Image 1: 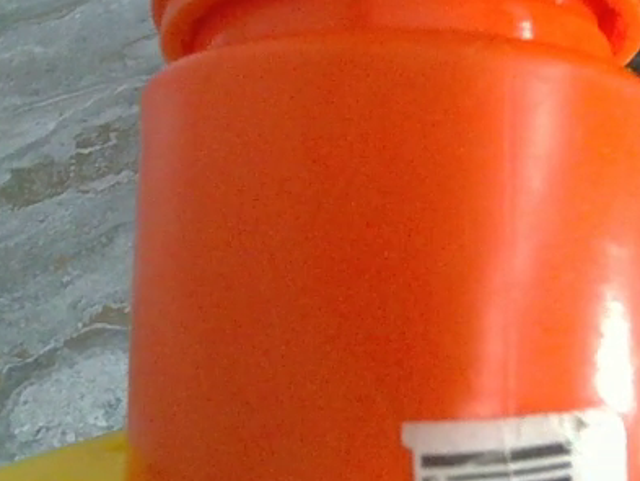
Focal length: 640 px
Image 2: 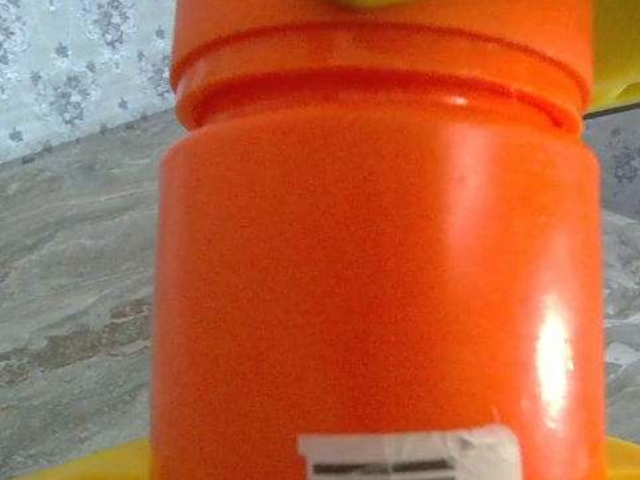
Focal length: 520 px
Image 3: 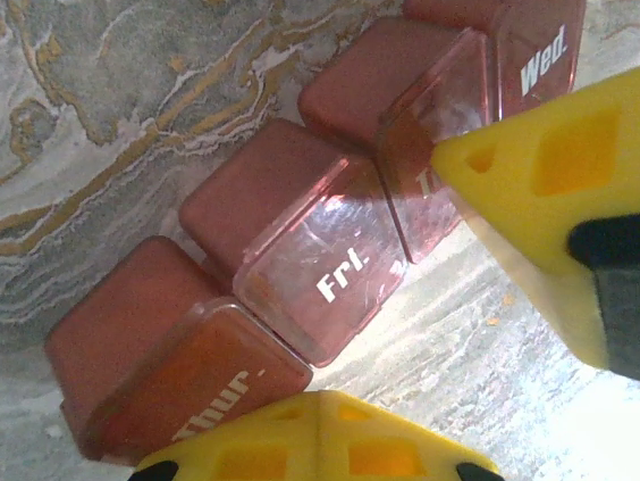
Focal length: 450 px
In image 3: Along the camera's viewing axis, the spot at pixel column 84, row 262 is 8.2 cm out.
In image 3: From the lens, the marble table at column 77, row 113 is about 7.8 cm away.
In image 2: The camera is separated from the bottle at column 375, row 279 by 4.8 cm.
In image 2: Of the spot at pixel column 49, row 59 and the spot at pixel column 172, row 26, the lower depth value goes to the spot at pixel column 49, row 59.
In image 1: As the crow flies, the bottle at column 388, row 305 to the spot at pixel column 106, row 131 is 36.3 cm.
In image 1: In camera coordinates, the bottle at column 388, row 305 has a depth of 4.7 cm.
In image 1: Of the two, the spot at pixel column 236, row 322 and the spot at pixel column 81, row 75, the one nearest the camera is the spot at pixel column 236, row 322.
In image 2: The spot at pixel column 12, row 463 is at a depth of 25.4 cm.
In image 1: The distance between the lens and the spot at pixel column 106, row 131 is 37.9 cm.
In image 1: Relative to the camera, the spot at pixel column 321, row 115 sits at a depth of 4.7 cm.
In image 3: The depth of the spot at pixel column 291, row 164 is 6.9 cm.
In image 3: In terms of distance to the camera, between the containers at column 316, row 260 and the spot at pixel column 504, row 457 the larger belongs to the spot at pixel column 504, row 457.
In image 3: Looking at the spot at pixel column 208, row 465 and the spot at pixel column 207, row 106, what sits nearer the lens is the spot at pixel column 208, row 465.
